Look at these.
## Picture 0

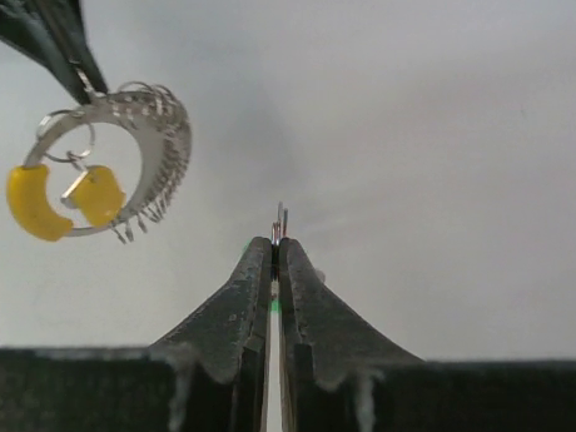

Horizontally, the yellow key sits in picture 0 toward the left.
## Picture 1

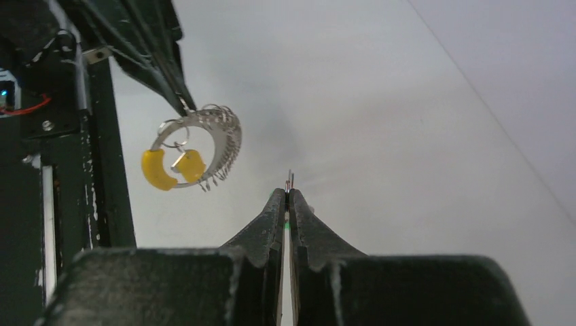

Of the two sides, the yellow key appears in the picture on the left.
